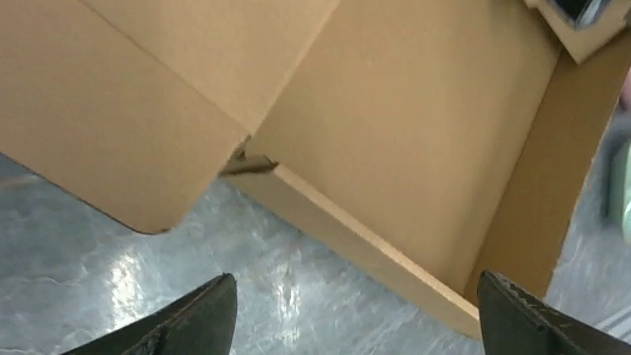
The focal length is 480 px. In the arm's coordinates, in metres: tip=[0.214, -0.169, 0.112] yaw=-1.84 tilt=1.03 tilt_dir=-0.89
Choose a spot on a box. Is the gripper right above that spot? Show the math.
Box: at (367, 78)
Going straight down, the gripper lands at: (204, 248)
Gap right in the image ~ 0.094 m
Gap up in the image ~ 0.087 m
Image right, in the arm's axes = (cos(yaw), sin(yaw)) = (cos(-1.84), sin(-1.84)) = (-0.266, -0.964)
Image up, in the arm's axes = (-sin(yaw), cos(yaw)) = (0.964, -0.266)
Move = gap right * image right + gap up * image up = 0.094 * (-0.266, -0.964) + 0.087 * (0.964, -0.266) = (0.059, -0.114) m
Goal = tip + move = (0.214, -0.169) + (0.059, -0.114) = (0.273, -0.283) m
Length of the move = sqrt(0.059**2 + (-0.114)**2) = 0.128 m
Lined up (within 0.02 m)? 0.128 >= 0.02, so no
